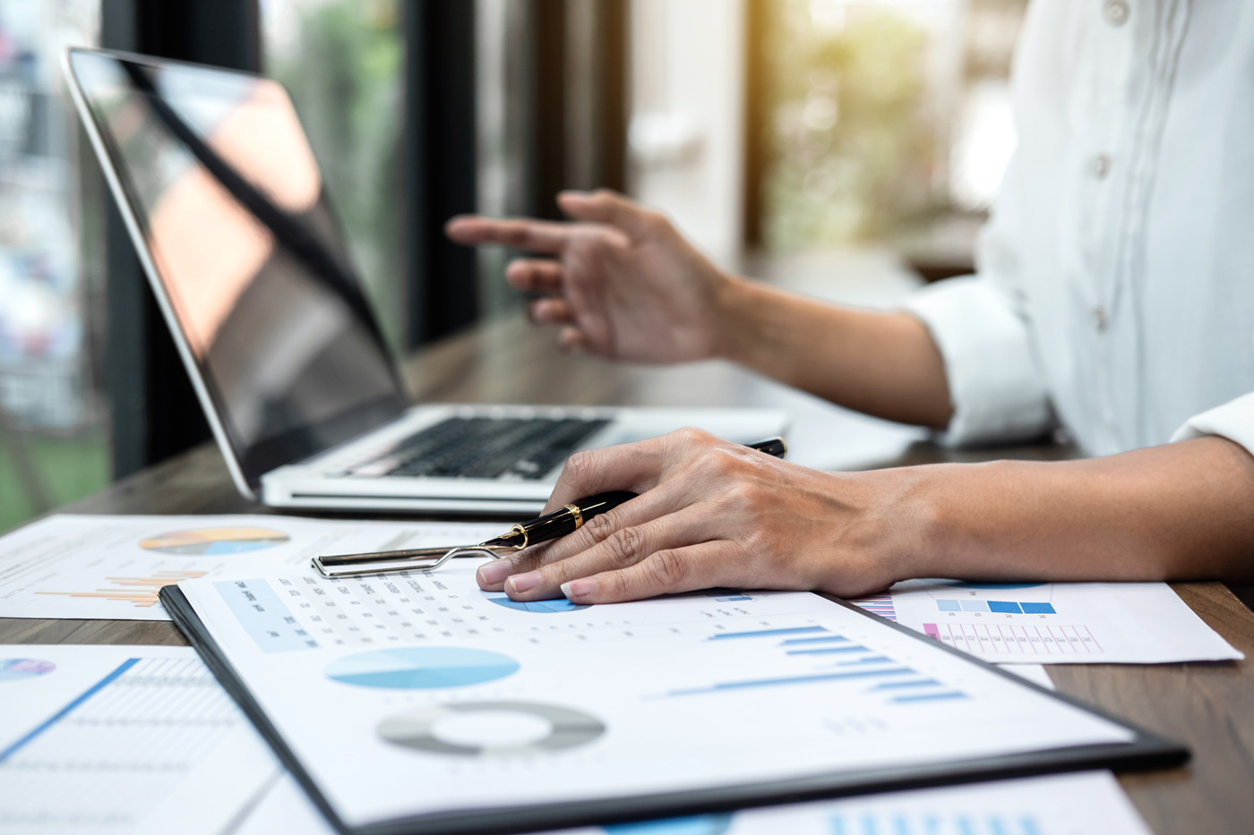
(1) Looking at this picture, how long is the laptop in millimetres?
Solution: 313 mm
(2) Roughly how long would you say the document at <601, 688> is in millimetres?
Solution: 291 mm
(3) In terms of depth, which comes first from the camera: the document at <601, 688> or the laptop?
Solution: The document
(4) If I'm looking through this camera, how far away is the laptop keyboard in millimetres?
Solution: 860 mm
